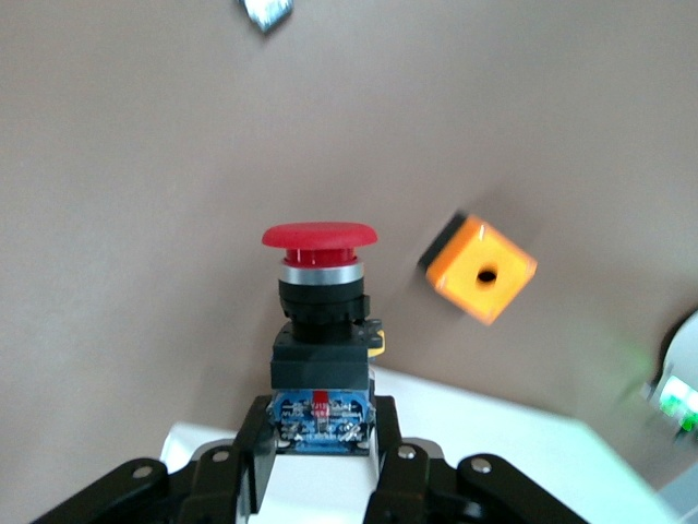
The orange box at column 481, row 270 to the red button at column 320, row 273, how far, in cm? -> 31.6 cm
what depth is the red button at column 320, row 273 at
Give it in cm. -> 14.1 cm
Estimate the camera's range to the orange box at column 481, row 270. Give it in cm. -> 42.3 cm
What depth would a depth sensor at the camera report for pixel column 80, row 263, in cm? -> 41.4 cm
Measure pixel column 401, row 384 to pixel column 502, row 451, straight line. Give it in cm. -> 12.6 cm
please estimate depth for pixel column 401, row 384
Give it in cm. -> 49.2 cm
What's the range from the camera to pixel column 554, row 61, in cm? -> 40.7 cm
